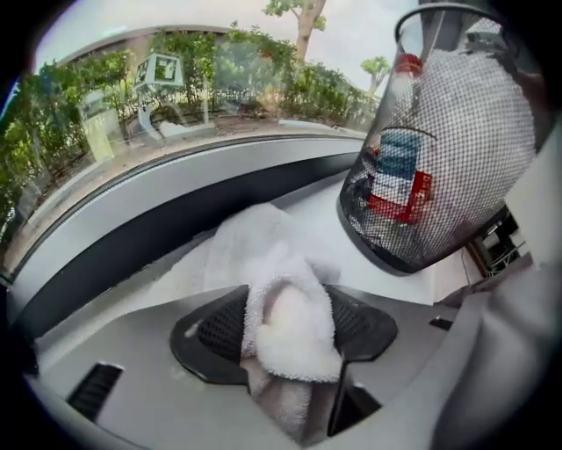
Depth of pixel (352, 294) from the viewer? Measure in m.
About 0.073 meters.
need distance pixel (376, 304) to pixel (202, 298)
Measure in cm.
I get 10.0 centimeters.
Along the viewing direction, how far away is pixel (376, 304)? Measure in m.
It's roughly 0.056 meters from the lens.
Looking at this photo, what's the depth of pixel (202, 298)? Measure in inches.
It's roughly 2.7 inches from the lens.
